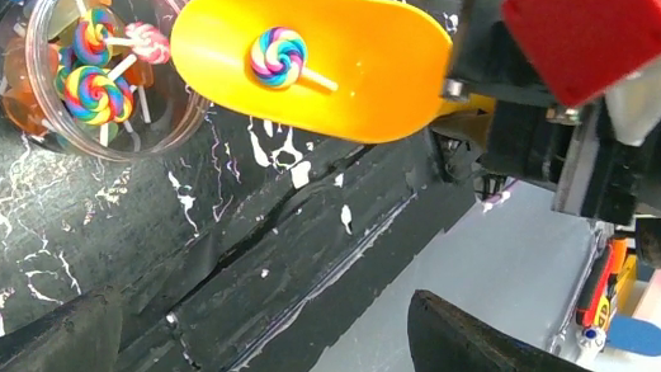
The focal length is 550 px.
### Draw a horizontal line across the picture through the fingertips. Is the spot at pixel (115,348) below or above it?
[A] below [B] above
A

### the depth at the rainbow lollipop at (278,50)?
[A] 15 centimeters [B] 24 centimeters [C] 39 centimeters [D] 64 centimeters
B

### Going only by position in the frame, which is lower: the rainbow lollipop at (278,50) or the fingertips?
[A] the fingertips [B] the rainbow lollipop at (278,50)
A

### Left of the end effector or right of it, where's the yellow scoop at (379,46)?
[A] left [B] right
B

